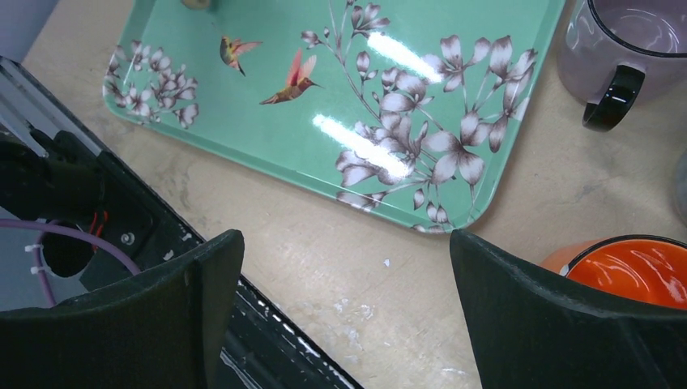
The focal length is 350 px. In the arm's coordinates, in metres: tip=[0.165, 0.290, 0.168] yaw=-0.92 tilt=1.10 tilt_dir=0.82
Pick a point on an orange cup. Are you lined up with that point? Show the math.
Orange cup: pixel (630, 265)
Where the gripper would land if lowered straight down: (407, 249)
Offset right in the picture ≈ 0.157 m
Offset up in the picture ≈ -0.013 m
Picture right, in the arm's axes = (cos(yaw), sin(yaw)) = (cos(-0.92), sin(-0.92)) = (0.606, -0.796)
Picture up, in the arm's axes = (-sin(yaw), cos(yaw)) = (0.796, 0.606)
Move = offset right · picture right + offset up · picture up = 0.157 · (0.606, -0.796) + (-0.013) · (0.796, 0.606) = (0.085, -0.133) m
New position = tip + move = (0.165, 0.290) + (0.085, -0.133) = (0.250, 0.157) m
Length of the move = √(0.085² + (-0.133)²) = 0.158 m
Lined up (within 0.02 m)? 0.158 ≥ 0.02, so no
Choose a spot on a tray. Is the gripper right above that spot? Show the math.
Tray: pixel (385, 126)
Where the gripper would land if lowered straight down: (407, 249)
Offset right in the picture ≈ -0.015 m
Offset up in the picture ≈ 0.109 m
Picture right, in the arm's axes = (cos(yaw), sin(yaw)) = (cos(-0.92), sin(-0.92)) = (0.606, -0.796)
Picture up, in the arm's axes = (-sin(yaw), cos(yaw)) = (0.796, 0.606)
Move = offset right · picture right + offset up · picture up = -0.015 · (0.606, -0.796) + 0.109 · (0.796, 0.606) = (0.078, 0.078) m
New position = tip + move = (0.165, 0.290) + (0.078, 0.078) = (0.243, 0.368) m
Length of the move = √(0.078² + 0.078²) = 0.110 m
Lined up (within 0.02 m)? 0.110 ≥ 0.02, so no
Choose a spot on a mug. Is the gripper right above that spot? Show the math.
Mug: pixel (623, 48)
Where the gripper would land if lowered straight down: (407, 249)
Offset right in the picture ≈ 0.138 m
Offset up in the picture ≈ 0.107 m
Picture right, in the arm's axes = (cos(yaw), sin(yaw)) = (cos(-0.92), sin(-0.92)) = (0.606, -0.796)
Picture up, in the arm's axes = (-sin(yaw), cos(yaw)) = (0.796, 0.606)
Move = offset right · picture right + offset up · picture up = 0.138 · (0.606, -0.796) + 0.107 · (0.796, 0.606) = (0.169, -0.045) m
New position = tip + move = (0.165, 0.290) + (0.169, -0.045) = (0.334, 0.245) m
Length of the move = √(0.169² + (-0.045)²) = 0.175 m
Lined up (within 0.02 m)? 0.175 ≥ 0.02, so no
